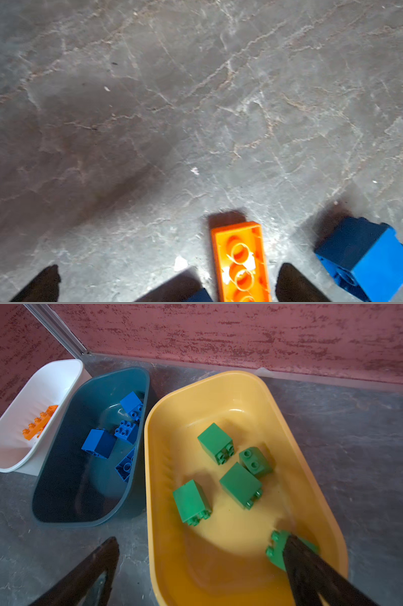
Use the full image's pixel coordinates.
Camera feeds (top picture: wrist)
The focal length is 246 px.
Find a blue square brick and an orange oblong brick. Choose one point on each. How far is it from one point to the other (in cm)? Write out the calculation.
Blue square brick: pixel (365, 262), depth ≈ 15.4 cm
Orange oblong brick: pixel (243, 280), depth ≈ 16.5 cm
Offset across the image ≈ 7.6 cm
Depth offset = 16.5 - 15.4 = 1.1 cm
Distance = sqrt(offset across the image^2 + depth offset^2) = sqrt(7.6^2 + 1.1^2) = 7.7 cm
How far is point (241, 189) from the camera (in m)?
0.177
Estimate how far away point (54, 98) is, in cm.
16.1
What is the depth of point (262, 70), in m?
0.185
